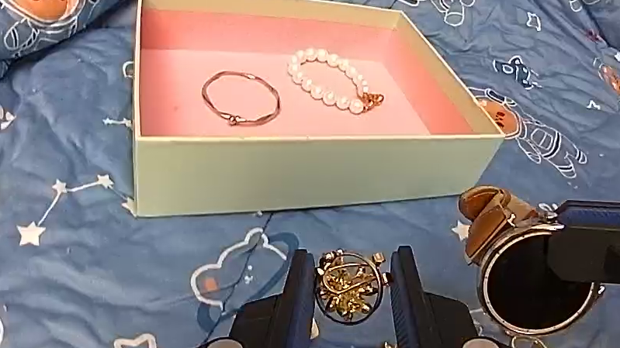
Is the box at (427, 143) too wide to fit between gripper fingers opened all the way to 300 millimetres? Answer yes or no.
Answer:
no
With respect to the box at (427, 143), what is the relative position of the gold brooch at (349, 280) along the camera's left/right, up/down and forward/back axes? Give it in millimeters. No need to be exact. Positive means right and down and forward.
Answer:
-39, +34, -125
